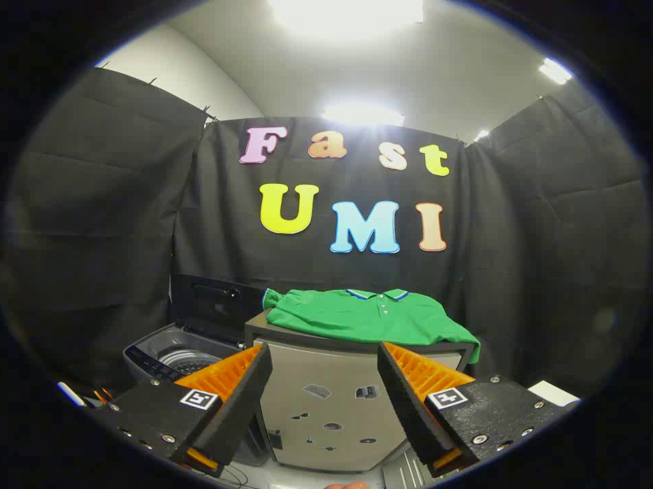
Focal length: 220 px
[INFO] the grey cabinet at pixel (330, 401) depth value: 29.1 centimetres.
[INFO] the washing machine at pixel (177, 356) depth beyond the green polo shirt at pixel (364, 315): 12.1 centimetres.
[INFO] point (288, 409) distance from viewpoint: 30.2 centimetres.
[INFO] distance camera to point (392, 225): 111.5 centimetres.
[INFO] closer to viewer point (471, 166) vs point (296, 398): Point (296, 398).
